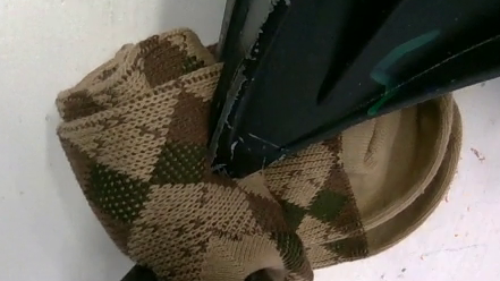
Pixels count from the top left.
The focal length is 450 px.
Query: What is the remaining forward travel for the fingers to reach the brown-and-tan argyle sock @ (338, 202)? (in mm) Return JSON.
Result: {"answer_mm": 12}
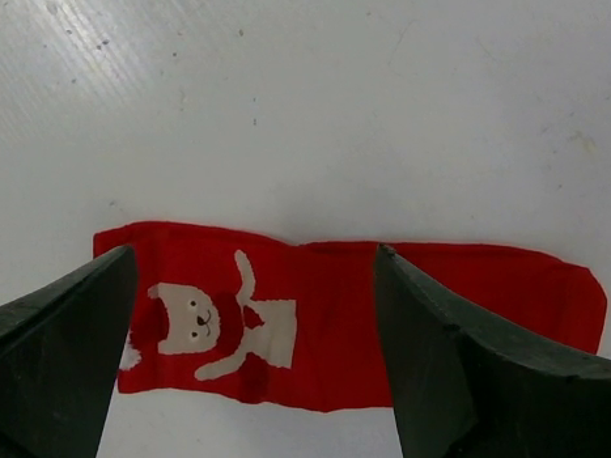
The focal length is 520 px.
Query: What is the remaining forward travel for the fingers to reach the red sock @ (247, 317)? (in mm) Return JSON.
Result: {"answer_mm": 31}
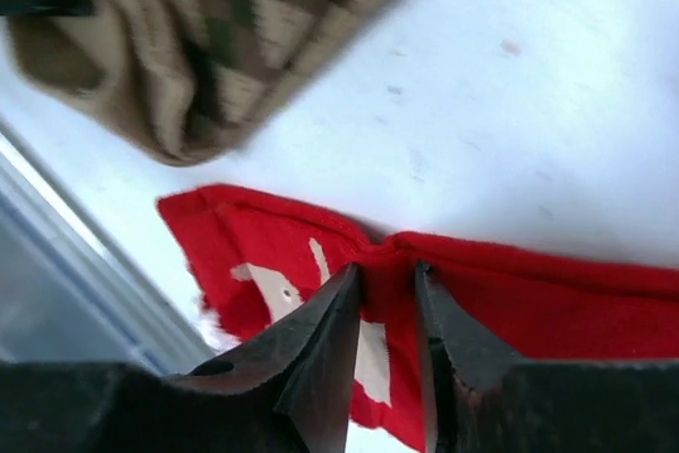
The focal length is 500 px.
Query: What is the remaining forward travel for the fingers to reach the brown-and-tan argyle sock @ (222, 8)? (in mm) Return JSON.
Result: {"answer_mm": 37}
